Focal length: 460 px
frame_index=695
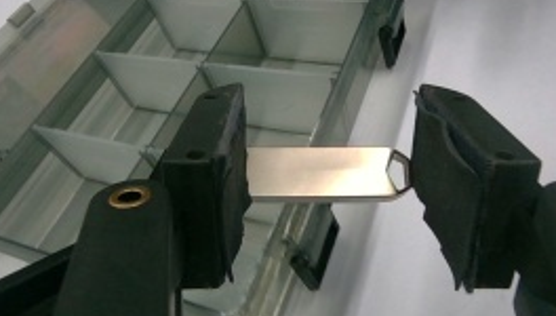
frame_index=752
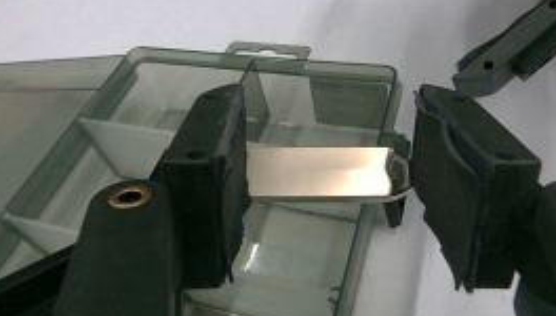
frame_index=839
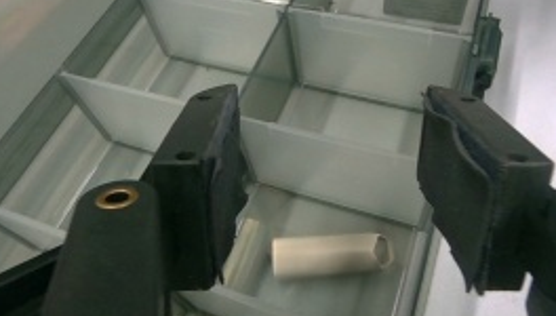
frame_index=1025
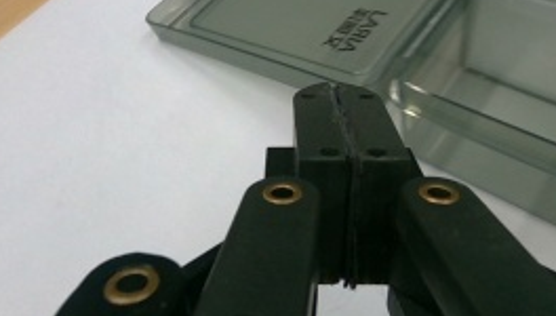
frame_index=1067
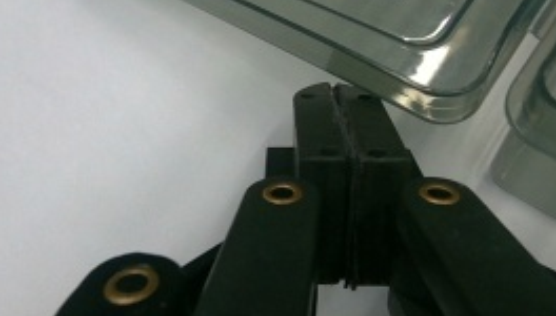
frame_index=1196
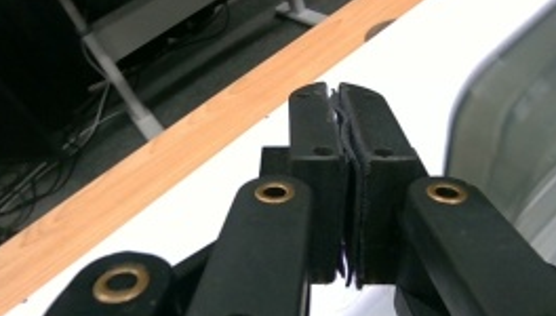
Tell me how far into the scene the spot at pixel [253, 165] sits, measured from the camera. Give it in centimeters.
31.7 cm
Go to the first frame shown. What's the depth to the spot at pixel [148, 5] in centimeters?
25.7 cm
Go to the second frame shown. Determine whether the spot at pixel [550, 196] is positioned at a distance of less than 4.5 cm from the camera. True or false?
false
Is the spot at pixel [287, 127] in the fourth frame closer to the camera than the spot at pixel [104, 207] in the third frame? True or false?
false
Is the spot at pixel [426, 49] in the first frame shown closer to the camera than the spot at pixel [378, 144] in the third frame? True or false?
false
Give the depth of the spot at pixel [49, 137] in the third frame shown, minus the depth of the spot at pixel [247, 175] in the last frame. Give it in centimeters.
-15.1 cm
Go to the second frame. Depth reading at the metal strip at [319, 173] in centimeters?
9.7 cm
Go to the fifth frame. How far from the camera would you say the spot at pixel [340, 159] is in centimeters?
8.3 cm
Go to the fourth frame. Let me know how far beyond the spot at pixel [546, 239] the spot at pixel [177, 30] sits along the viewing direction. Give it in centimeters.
8.1 cm
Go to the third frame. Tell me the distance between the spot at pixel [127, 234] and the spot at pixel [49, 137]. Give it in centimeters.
11.0 cm
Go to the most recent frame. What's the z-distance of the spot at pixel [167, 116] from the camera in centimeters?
168.8 cm
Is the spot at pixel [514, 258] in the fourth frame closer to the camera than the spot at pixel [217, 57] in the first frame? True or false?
true
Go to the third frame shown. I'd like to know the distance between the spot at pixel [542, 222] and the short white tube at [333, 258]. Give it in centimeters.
8.1 cm
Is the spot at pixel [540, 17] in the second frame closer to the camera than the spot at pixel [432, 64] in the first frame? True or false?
true
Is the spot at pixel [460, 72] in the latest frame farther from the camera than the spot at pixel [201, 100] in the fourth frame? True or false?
true
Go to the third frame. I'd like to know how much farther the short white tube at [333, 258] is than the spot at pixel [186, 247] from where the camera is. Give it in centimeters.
6.4 cm
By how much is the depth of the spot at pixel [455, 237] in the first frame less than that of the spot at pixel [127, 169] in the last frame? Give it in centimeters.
31.0 cm
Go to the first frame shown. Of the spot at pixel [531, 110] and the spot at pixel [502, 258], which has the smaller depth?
the spot at pixel [502, 258]
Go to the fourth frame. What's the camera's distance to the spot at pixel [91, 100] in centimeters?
22.0 cm
